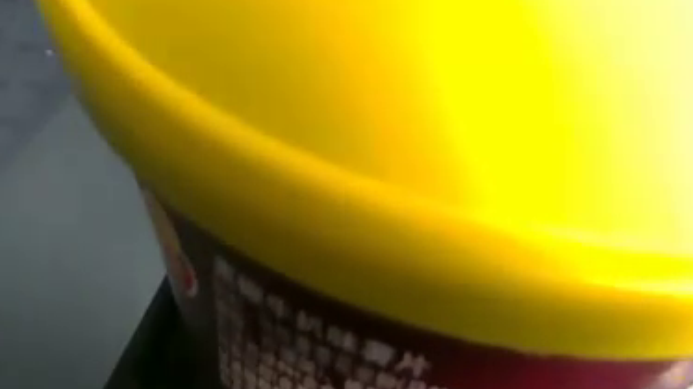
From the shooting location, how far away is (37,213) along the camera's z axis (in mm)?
268

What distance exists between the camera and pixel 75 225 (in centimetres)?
26.8

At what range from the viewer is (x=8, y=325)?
0.770ft

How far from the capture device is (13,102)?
0.277 metres

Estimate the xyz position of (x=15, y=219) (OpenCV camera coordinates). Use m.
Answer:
(-0.148, 0.011, 0.264)

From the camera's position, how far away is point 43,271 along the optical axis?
0.823 feet

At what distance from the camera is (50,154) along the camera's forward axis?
29.0 centimetres

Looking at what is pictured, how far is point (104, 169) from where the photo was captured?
289 millimetres

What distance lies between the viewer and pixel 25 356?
229 millimetres

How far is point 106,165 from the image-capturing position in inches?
11.42
